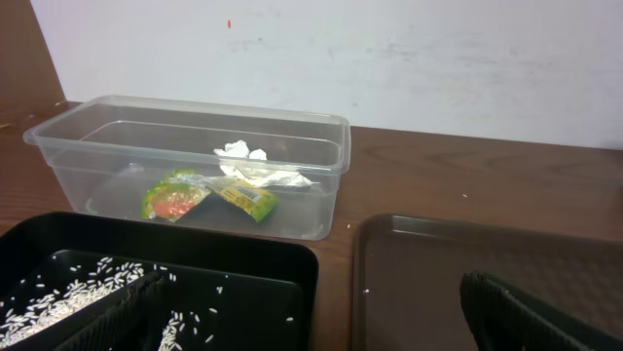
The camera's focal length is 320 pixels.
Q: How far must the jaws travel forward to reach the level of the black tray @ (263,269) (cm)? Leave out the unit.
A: 15.2
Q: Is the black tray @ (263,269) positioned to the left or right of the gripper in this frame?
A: left
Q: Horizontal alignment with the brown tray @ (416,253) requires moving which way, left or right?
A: right
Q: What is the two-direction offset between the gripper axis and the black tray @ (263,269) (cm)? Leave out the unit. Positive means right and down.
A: -4.6, 13.3
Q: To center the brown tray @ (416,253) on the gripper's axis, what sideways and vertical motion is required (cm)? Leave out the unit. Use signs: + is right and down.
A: 10.9, 14.9
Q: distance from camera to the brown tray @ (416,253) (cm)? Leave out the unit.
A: 33.4
